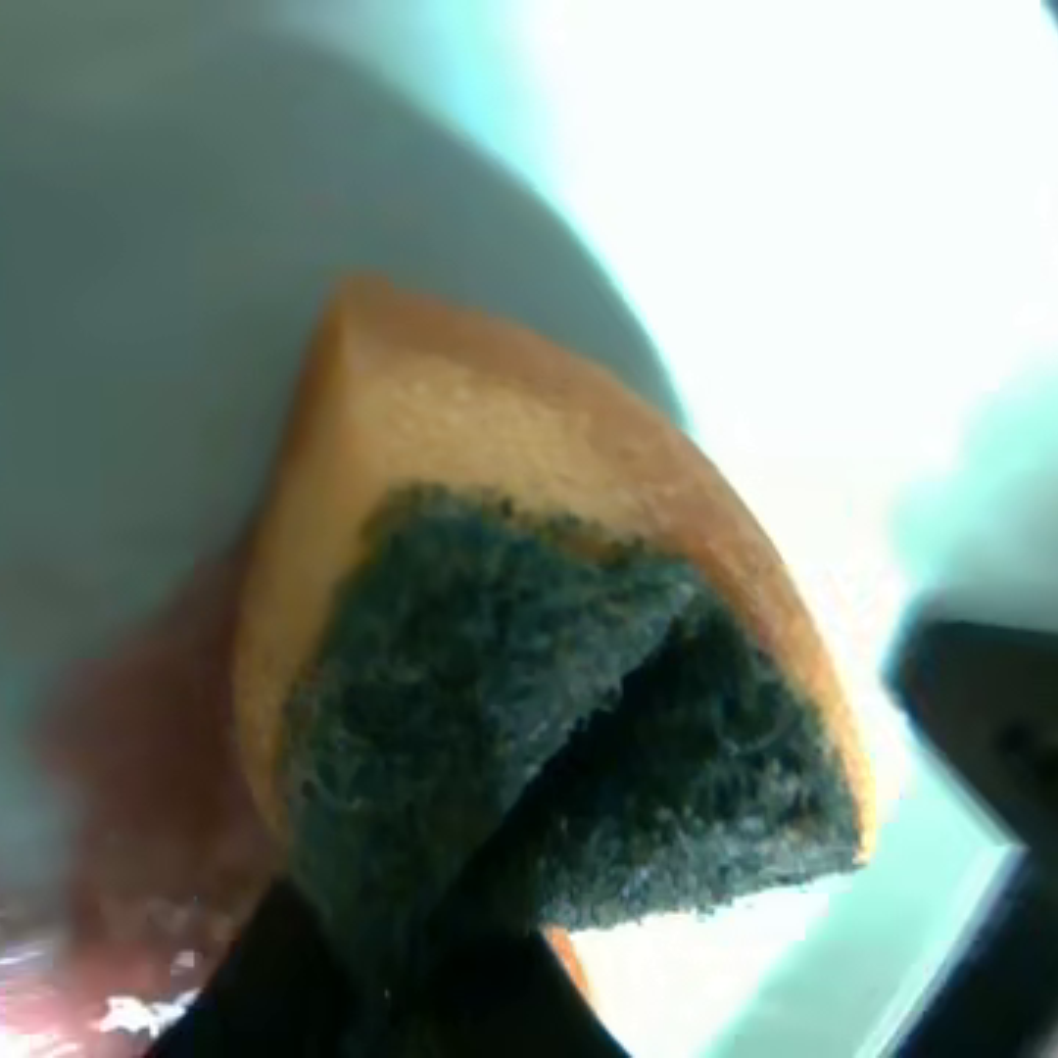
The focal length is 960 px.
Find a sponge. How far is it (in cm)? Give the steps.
Pixel: (553, 750)
Endpoints: (440, 305), (595, 923)
Span in pixels = √((595 - 440)² + (923 - 305)²) = 637 px
Real span ≈ 5.4 cm
Depth = focal length × real span / span in pixels = 960 × 5.4 / 637 = 8.1 cm
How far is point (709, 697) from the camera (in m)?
0.08
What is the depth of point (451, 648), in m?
0.07
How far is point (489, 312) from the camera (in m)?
0.08
